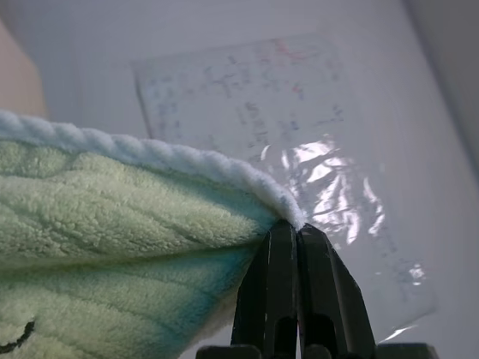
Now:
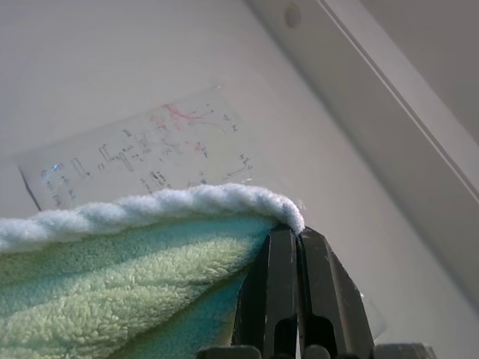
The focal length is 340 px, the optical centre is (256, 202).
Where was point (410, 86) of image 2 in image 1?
out of view
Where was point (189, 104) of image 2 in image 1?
[295, 44]
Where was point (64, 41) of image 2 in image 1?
out of view
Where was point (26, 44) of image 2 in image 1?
out of view
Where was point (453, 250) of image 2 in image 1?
out of view
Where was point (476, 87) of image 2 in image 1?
out of view
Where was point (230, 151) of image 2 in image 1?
[326, 98]
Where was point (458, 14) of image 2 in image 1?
out of view
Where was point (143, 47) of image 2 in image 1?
out of view
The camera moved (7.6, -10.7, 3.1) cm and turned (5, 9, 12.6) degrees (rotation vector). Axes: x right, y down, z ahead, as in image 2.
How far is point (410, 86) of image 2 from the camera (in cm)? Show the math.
Match in image 1: out of view, so can't triangulate
Depth by eye ≈ 123.8 cm
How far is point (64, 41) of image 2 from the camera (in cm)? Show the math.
Match in image 1: out of view, so can't triangulate
Depth by eye ≈ 116.7 cm
